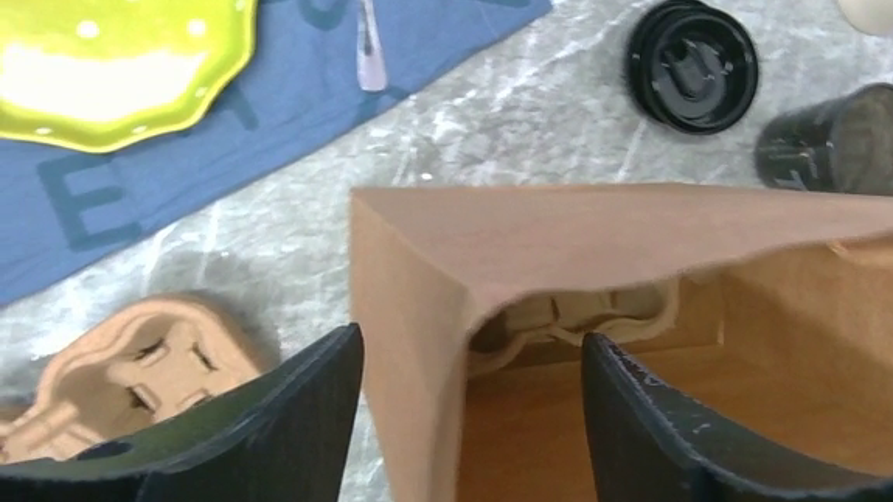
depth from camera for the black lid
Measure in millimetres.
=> Roughly 447 millimeters from the viewpoint.
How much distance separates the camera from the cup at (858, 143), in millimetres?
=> I'd estimate 424 millimeters.
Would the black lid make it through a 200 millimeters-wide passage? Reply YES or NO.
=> YES
